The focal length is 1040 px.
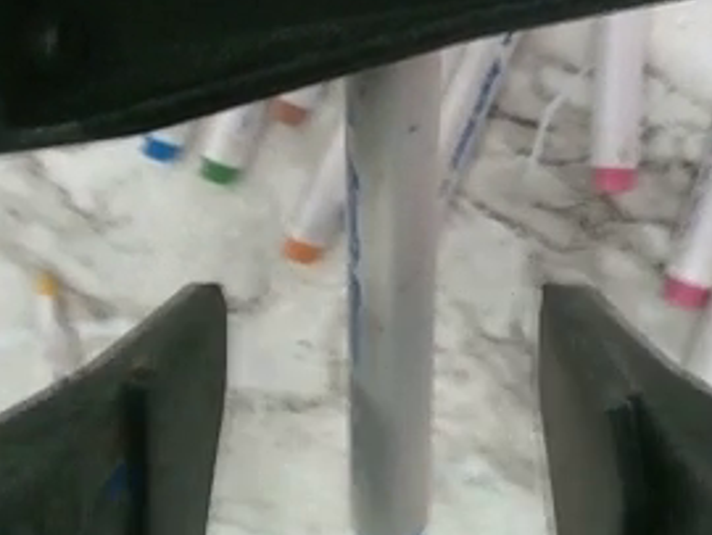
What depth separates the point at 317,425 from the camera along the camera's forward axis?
313 mm

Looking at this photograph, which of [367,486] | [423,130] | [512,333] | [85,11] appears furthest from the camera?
[512,333]

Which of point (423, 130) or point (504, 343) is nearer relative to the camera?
point (423, 130)

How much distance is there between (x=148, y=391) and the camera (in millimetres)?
103

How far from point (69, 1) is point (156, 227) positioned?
0.727 ft

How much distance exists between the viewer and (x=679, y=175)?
0.271 metres

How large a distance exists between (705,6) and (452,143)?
7.7 centimetres

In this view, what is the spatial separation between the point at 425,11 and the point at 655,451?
5.4 centimetres

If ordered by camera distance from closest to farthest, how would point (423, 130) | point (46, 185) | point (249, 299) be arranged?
1. point (423, 130)
2. point (249, 299)
3. point (46, 185)

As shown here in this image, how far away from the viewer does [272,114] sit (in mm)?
307

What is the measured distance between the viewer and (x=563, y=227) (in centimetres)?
28.3

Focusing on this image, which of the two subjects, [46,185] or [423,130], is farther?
[46,185]

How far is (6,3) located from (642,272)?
0.208 meters

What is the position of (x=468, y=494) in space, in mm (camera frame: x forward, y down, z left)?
(298, 63, -32)

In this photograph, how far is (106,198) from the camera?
335mm

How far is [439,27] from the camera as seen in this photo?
0.113 meters

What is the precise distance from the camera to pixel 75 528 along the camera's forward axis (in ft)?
0.269

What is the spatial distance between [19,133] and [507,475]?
0.216 metres

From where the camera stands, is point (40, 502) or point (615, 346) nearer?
point (40, 502)

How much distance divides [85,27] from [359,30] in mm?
29

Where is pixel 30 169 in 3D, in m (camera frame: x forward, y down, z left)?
(0.345, -0.032, 0.106)

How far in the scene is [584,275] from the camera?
282 mm

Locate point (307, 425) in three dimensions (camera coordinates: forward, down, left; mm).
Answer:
(314, 46, 14)
